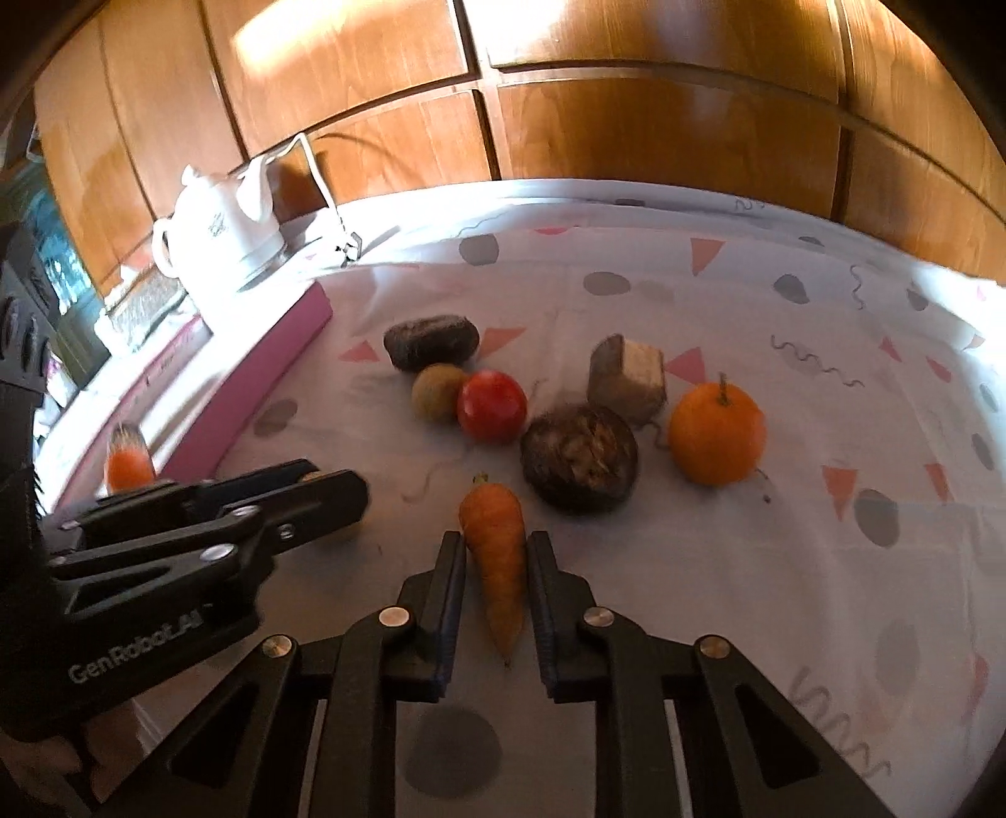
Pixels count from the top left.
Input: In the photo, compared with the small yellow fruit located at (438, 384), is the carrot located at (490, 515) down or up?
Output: down
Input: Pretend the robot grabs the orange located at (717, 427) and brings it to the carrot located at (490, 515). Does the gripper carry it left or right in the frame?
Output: left
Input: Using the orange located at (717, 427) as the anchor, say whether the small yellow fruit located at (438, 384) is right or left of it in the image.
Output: left
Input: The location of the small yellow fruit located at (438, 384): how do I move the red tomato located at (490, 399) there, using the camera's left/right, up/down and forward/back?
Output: left: 22 millimetres; up: 7 millimetres; forward: 10 millimetres
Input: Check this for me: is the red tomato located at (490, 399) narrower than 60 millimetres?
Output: yes
